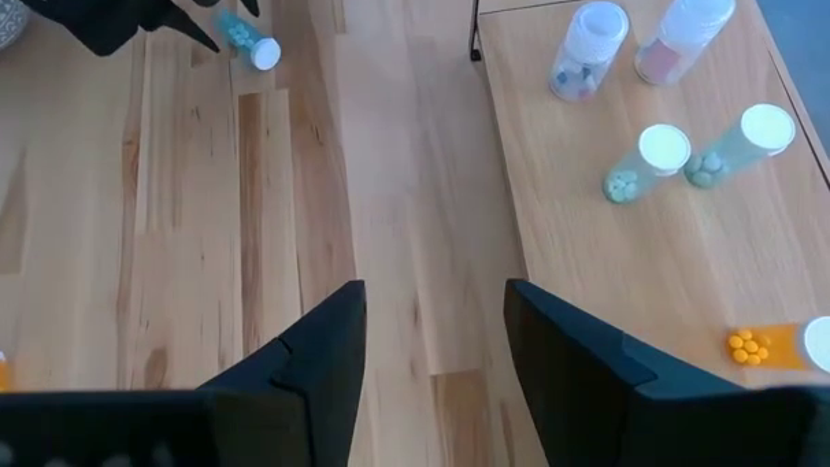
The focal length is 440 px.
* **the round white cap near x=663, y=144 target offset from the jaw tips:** 12.7 centimetres to the right, 1.2 centimetres up, 13.5 centimetres forward.
